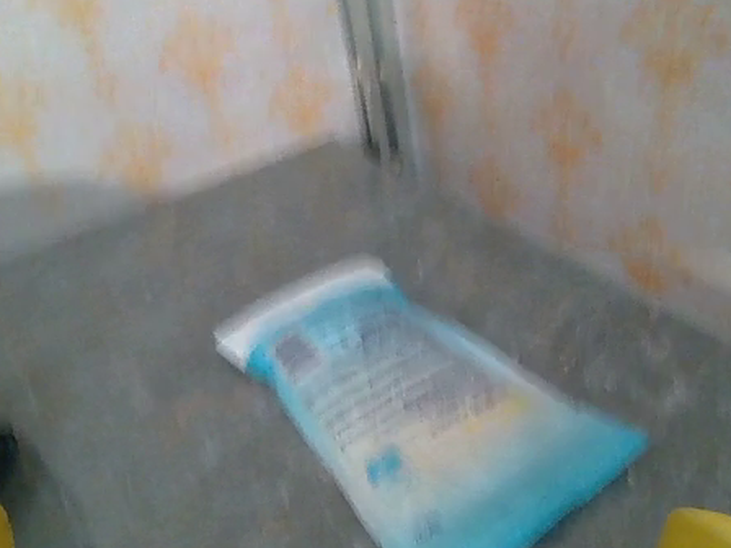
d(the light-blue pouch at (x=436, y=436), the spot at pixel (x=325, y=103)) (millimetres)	382
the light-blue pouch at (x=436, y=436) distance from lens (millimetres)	240
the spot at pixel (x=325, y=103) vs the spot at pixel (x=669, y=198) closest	spot at pixel (x=669, y=198)
